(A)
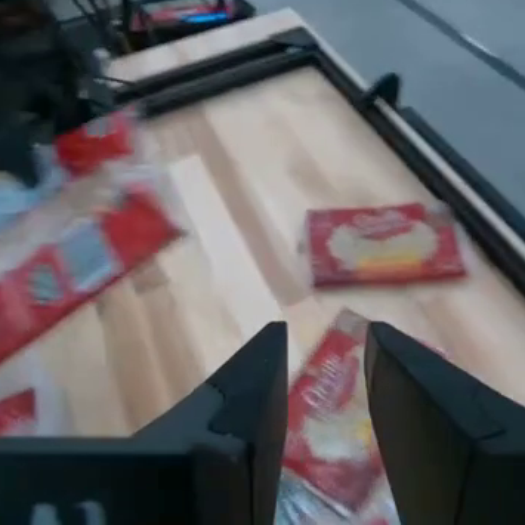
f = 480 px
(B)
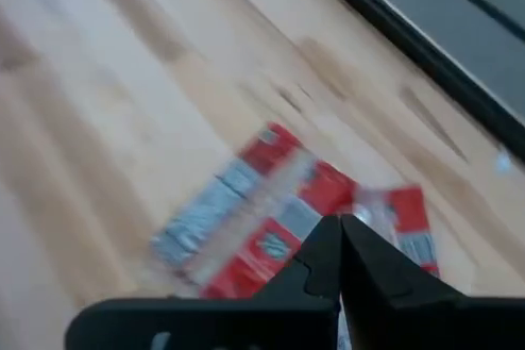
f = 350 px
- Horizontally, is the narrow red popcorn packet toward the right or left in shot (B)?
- Left
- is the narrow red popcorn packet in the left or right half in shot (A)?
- Right
